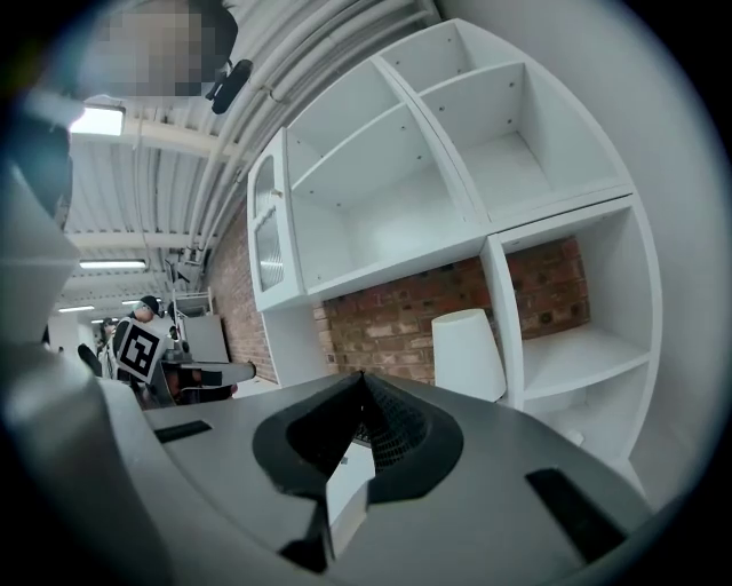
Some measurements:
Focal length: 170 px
How far are point (255, 329) and point (291, 248) from each other?
(1) 134.6cm (2) 248.3cm (3) 72.9cm
1
Say which is more distant from the camera: point (477, 324) or point (215, 316).
(1) point (477, 324) (2) point (215, 316)
2
Pick the farther one: point (331, 254) or point (450, 247).
(1) point (331, 254) (2) point (450, 247)
1
Let me know the depth of point (215, 358).
(1) 186.6cm (2) 491.3cm (3) 797.1cm (4) 302.8cm
1
